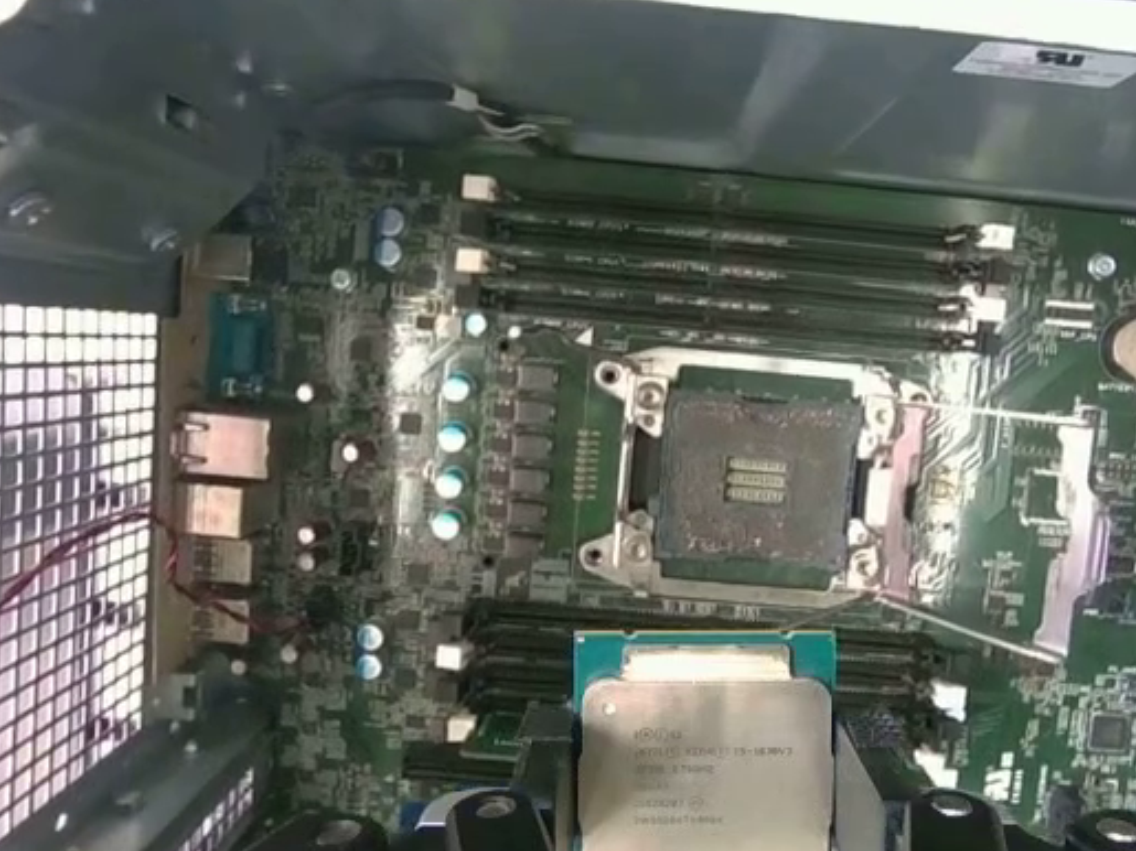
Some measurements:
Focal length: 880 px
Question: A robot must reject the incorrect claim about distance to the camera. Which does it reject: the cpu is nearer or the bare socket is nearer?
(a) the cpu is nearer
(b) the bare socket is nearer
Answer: b

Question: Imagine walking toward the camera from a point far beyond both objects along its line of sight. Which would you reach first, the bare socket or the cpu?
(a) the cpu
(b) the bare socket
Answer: b

